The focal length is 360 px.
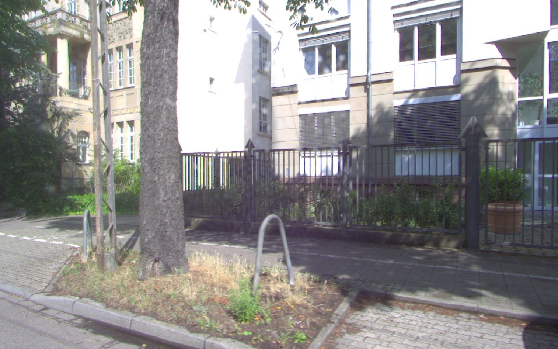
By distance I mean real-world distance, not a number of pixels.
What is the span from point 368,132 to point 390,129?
80 cm

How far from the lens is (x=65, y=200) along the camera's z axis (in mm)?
14273

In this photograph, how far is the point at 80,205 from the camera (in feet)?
47.3

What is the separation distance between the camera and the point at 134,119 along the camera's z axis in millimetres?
19432

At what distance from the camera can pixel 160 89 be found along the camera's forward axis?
16.1ft

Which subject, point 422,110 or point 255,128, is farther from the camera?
point 255,128

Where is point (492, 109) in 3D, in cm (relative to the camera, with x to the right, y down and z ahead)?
(681, -198, 1181)

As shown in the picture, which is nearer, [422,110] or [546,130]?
[546,130]

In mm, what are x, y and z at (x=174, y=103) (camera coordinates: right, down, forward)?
(-1456, -950, 5016)

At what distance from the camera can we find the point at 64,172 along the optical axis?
63.3 feet

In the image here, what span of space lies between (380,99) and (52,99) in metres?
15.6

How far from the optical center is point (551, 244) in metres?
7.23

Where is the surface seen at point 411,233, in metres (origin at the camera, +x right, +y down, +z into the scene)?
(3.09, 1.33, 8.54)

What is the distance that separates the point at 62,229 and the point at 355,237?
8034 mm

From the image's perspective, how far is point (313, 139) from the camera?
14697mm

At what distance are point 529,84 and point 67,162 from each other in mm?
21187

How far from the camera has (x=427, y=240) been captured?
23.3ft

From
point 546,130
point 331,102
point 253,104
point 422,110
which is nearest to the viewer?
point 546,130

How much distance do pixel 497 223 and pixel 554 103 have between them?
8.64 meters

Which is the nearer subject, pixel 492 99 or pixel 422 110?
pixel 492 99

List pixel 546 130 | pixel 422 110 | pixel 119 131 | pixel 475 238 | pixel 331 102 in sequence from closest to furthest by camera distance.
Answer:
1. pixel 475 238
2. pixel 546 130
3. pixel 331 102
4. pixel 422 110
5. pixel 119 131

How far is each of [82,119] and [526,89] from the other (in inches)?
831

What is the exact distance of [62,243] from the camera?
8.14 meters
